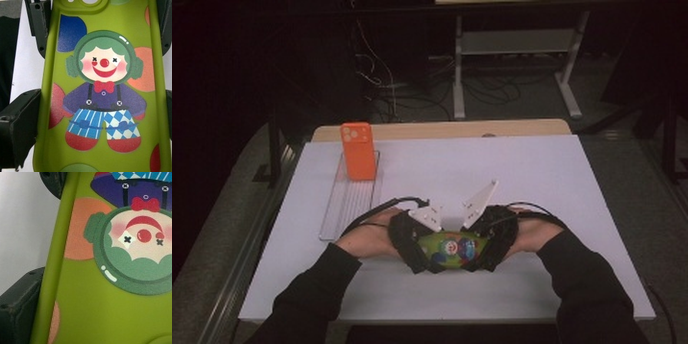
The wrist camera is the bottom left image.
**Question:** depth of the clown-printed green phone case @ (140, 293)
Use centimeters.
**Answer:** 6.9

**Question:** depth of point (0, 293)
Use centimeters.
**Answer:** 16.7

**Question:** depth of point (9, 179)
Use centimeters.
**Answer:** 20.8

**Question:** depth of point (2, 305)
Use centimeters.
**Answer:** 6.5

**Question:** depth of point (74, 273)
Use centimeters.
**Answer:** 7.7

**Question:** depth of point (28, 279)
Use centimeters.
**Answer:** 8.1

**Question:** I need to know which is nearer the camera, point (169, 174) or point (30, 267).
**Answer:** point (169, 174)

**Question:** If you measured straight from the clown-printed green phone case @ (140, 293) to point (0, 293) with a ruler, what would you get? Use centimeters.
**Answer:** 12.8

